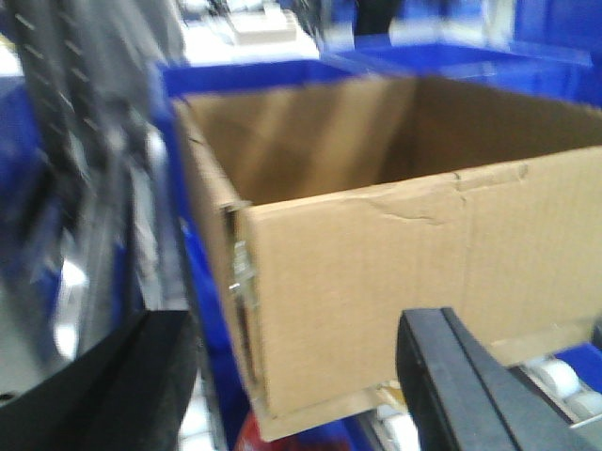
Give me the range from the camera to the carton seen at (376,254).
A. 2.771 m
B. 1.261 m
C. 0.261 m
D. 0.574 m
C. 0.261 m
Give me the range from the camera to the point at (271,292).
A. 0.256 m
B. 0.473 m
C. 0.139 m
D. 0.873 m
A. 0.256 m
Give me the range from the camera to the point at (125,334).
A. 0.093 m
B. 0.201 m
A. 0.093 m
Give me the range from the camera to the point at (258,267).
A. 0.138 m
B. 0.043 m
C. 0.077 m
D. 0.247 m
D. 0.247 m
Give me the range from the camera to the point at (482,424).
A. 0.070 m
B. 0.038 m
A. 0.070 m
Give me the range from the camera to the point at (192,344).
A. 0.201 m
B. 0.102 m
B. 0.102 m
